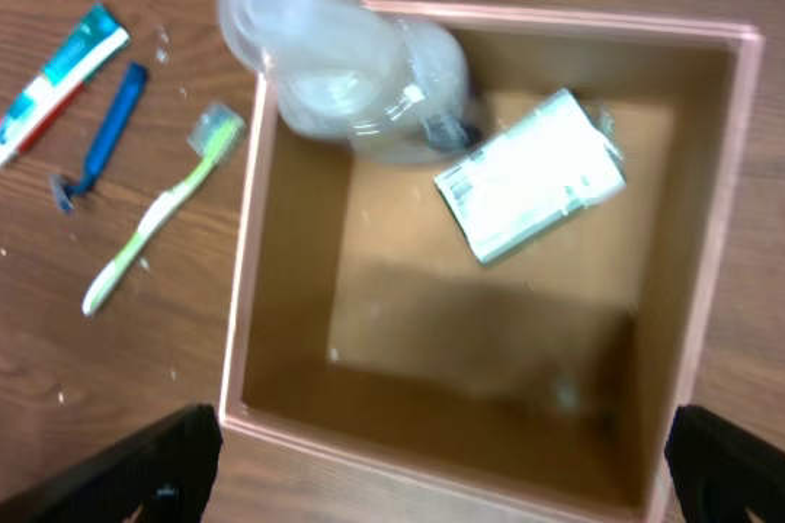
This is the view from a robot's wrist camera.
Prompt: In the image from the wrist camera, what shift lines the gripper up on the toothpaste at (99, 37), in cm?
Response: left: 24 / up: 8

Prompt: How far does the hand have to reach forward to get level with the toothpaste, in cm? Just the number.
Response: 29

